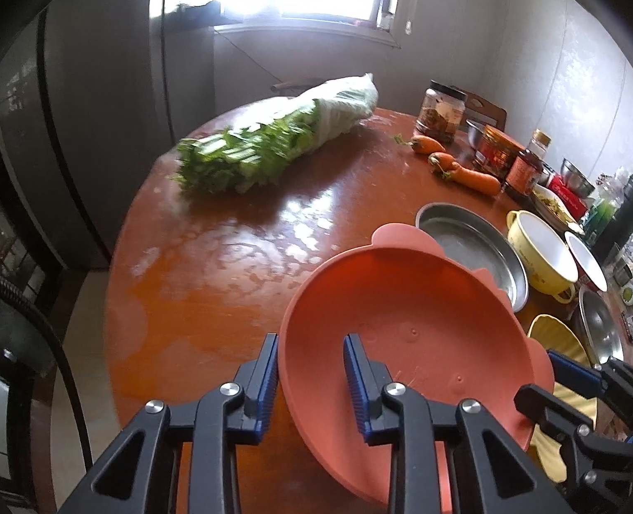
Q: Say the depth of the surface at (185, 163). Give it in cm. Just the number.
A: 22.0
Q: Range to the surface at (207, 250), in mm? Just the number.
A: 194
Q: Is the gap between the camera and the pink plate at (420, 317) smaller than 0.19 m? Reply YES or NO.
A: YES
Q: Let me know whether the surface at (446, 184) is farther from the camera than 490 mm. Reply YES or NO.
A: NO
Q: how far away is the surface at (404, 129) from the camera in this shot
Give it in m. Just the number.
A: 0.508
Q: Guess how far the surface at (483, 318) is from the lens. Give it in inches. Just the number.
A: 5.2
